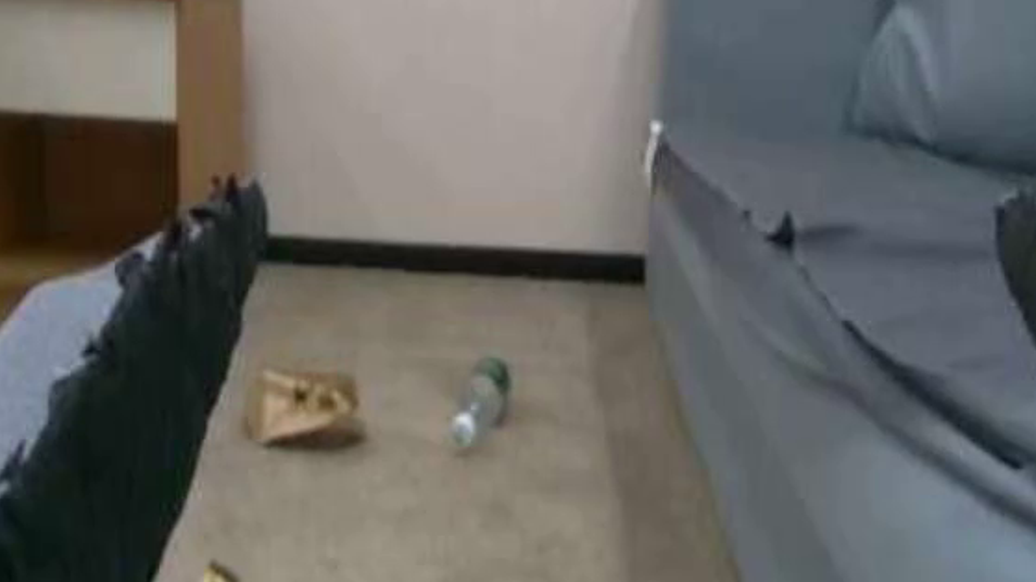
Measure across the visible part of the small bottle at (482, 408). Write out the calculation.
True size ≈ 13.8 cm
Opposite edges: (466, 449), (501, 361)
Size in the image = √((501 − 466)² + (449 − 361)²) = 95 px
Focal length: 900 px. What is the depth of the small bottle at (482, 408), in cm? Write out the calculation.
Depth = focal length × true size ÷ size in the image = 900 × 13.8 ÷ 95 = 130.7 cm
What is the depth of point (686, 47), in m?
1.714
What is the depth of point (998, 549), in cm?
45.2
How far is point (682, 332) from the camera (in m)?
1.271
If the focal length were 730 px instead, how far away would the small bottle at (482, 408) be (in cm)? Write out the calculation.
Depth = focal length × true size ÷ size in the image = 730 × 13.8 ÷ 95 = 106.0 cm
